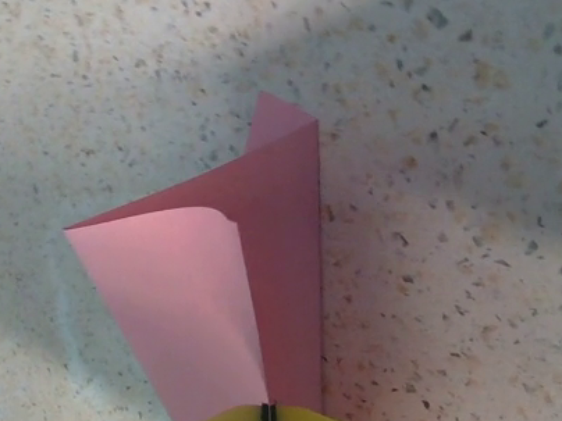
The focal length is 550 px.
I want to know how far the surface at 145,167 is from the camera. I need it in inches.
8 in
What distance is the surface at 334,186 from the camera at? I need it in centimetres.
15 cm
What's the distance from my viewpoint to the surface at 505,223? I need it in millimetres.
120 mm
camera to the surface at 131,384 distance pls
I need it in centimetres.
25 cm
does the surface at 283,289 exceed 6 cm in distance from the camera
yes
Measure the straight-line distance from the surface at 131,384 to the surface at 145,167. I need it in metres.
0.11 m
